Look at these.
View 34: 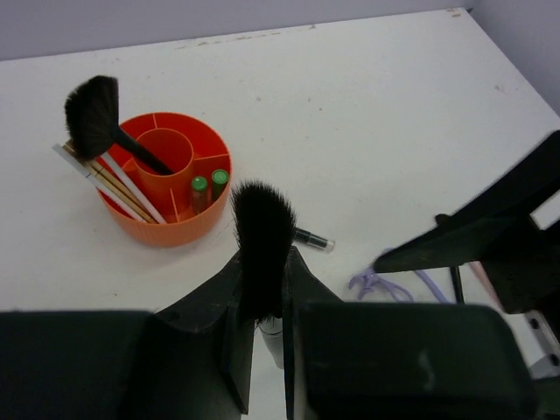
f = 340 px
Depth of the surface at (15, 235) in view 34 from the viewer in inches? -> Looking through the camera, the surface at (15, 235) in view 34 is about 15.9 inches away.
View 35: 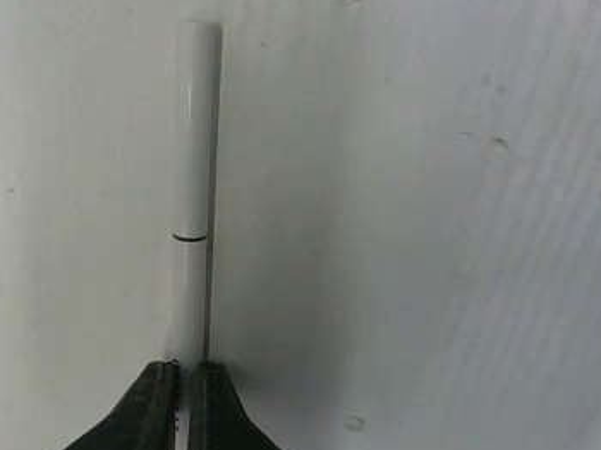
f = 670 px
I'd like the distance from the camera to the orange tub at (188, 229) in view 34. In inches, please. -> Along the camera's viewing axis, the orange tub at (188, 229) in view 34 is 14.8 inches out.
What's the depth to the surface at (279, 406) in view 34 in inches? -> The distance between the lens and the surface at (279, 406) in view 34 is 15.2 inches.
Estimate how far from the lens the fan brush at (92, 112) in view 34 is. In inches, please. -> The distance between the lens and the fan brush at (92, 112) in view 34 is 10.9 inches.
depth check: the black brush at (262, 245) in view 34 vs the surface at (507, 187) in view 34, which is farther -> Of the black brush at (262, 245) in view 34 and the surface at (507, 187) in view 34, the one with the larger depth is the surface at (507, 187) in view 34.
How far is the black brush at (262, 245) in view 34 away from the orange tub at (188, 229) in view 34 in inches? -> Straight-line distance, the black brush at (262, 245) in view 34 to the orange tub at (188, 229) in view 34: 11.3 inches.
